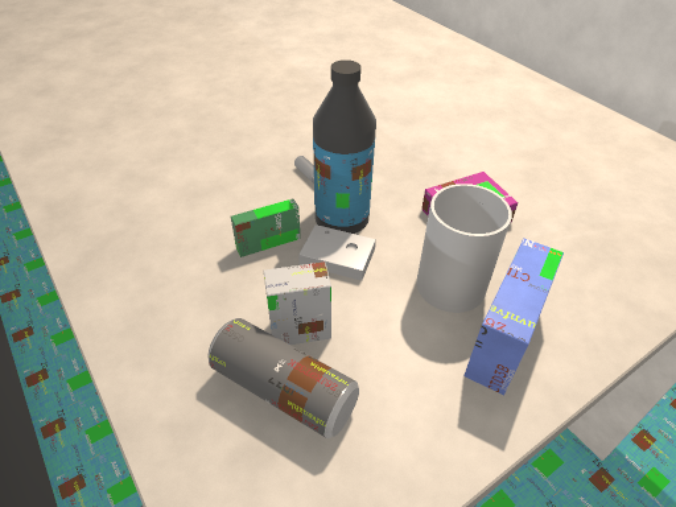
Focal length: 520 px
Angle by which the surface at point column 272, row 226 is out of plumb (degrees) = 0
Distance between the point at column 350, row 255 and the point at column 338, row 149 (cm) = 11.9
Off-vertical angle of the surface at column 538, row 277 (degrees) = 90
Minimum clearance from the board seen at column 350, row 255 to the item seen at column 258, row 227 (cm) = 1.4
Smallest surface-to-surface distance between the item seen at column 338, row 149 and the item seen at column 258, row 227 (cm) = 2.9
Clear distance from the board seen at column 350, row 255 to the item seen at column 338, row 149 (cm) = 0.7
